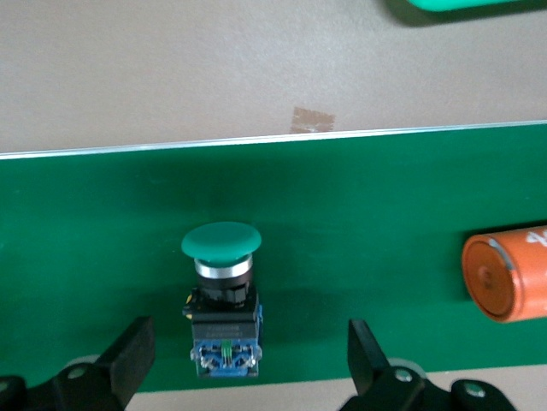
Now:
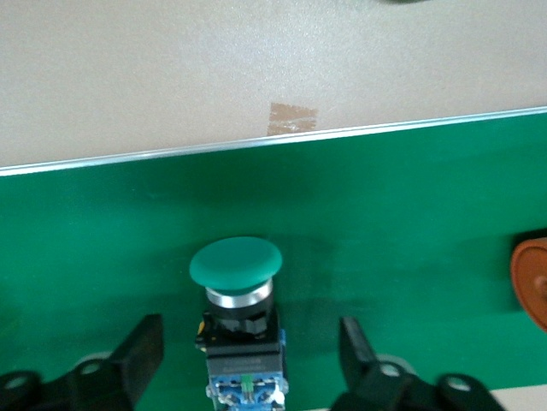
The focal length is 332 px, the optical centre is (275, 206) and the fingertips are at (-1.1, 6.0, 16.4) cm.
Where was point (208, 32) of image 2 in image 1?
[244, 43]
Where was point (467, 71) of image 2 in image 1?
[468, 88]
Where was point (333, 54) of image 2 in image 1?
[351, 67]
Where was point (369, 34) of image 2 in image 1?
[384, 52]
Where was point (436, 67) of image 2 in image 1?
[440, 83]
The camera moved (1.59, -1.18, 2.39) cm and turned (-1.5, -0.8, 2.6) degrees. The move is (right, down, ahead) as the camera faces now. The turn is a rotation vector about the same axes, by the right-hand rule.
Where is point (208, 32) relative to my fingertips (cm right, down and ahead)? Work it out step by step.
In image 1: (244, 43)
Lens distortion: small
With the camera's turn undone = (244, 43) rotated by (1.5, 0.8, -2.6) degrees = (241, 34)
Disparity in x = 241 - 208 = 33 px
Pixels from centre = 241 - 275 = -34 px
Depth = (focal length * move right - pixels from centre * move ahead) / disparity = (332 * 1.59 - (-34) * 2.39) / 33 = (527.88 - (-81.26)) / 33 = 609.14 / 33 = 18.5 cm
Right of the camera = (x - centre x) * depth / focal length = (208 - 275) * 18.5 / 332 = -3.7 cm
Down from the camera = (y - centre y) * depth / focal length = (32 - 206) * 18.5 / 332 = -9.7 cm
Offset = (right, down, depth) - fingertips = (-3.7, -9.7, 18.5) - (-1.1, 6.0, 16.4) = (-2.6, -15.7, 2.1) cm
Between the fingers? no
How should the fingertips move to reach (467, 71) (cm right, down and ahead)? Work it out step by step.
In image 1: (468, 88)
Lens distortion: small
With the camera's turn undone = (468, 88) rotated by (1.5, 0.8, -2.6) degrees = (470, 68)
Disparity in x = 470 - 467 = 3 px, too small to triangulate
Depth by eye ≈ 20.2 cm
Right of the camera ≈ 11.9 cm
Down from the camera ≈ -8.3 cm
Offset = (right, down, depth) - fingertips = (11.9, -8.3, 20.2) - (-1.1, 6.0, 16.4) = (13.0, -14.3, 3.8) cm
Between the fingers? no
